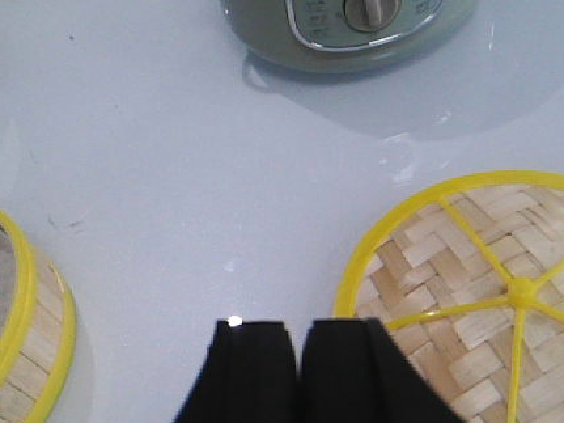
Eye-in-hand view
(1) does point (25, 12) sit further than 40 centimetres away from the lens
Solution: Yes
(2) For this image, determine the depth of point (83, 53). Roughly is fine.
Solution: About 68 centimetres
(3) Please estimate how far point (15, 228) lies from point (259, 300). Roughly is fine.
Solution: About 18 centimetres
